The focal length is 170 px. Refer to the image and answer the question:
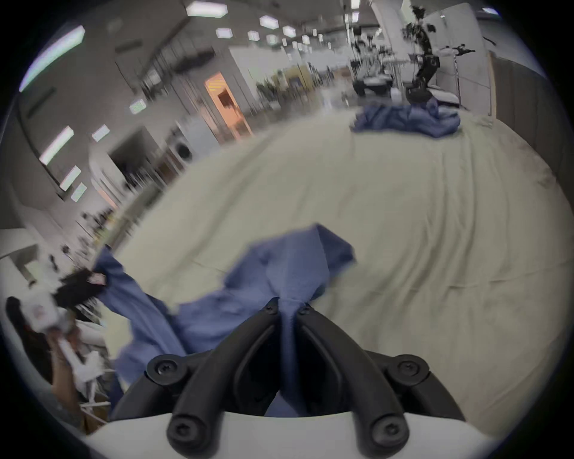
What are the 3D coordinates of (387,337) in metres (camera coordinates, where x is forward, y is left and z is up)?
(0.123, -0.096, -0.103)

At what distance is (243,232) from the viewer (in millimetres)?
308

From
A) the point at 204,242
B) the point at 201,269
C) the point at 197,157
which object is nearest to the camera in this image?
the point at 201,269

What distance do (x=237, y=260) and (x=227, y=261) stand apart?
2.1 centimetres

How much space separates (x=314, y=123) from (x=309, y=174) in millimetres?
417

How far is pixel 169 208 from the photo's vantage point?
671 mm

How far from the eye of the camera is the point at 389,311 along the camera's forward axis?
0.450ft

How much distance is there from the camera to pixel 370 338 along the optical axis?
0.425 feet

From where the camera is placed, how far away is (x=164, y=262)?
36.7 cm

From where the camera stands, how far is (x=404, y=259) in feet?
0.54

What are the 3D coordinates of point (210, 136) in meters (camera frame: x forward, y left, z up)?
(2.510, 1.346, 1.652)

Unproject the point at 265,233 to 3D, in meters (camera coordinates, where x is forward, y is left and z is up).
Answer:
(0.282, 0.035, -0.007)

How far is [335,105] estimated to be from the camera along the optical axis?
2.78 m

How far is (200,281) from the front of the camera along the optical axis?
26.9cm

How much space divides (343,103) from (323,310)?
12.452 feet

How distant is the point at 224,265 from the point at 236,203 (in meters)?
0.17

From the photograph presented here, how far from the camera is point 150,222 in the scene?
69.7cm

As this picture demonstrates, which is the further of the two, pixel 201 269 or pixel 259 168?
pixel 259 168

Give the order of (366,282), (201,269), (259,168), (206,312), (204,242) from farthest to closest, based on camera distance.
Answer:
(259,168) → (204,242) → (201,269) → (206,312) → (366,282)

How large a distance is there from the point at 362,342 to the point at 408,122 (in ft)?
1.66

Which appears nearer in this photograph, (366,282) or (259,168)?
(366,282)

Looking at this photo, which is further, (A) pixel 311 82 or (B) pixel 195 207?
(A) pixel 311 82

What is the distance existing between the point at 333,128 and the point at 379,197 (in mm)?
394
